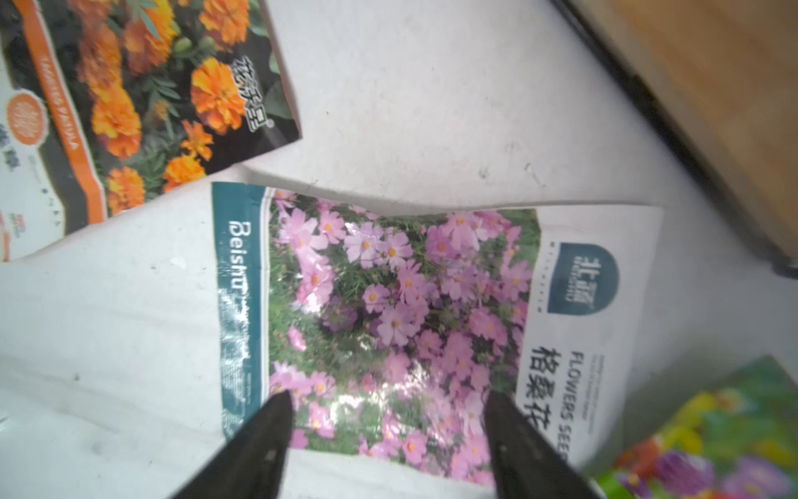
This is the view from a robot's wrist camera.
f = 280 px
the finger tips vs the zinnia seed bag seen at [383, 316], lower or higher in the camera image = lower
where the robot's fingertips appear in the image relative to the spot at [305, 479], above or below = above
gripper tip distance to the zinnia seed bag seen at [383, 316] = 31 millimeters
